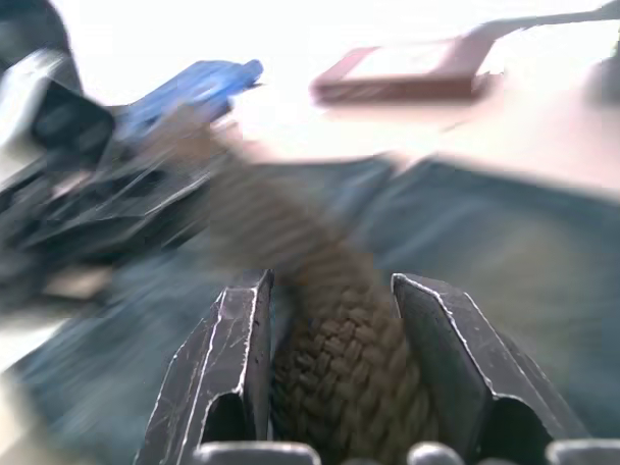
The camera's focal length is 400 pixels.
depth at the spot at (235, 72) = 76.3 centimeters
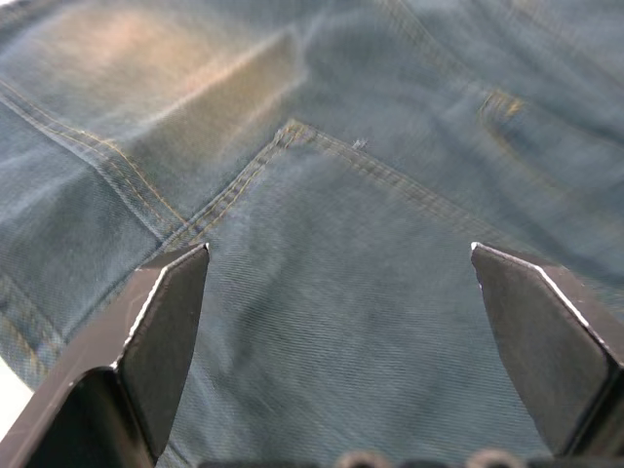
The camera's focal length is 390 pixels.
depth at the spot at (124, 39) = 22.9 centimeters
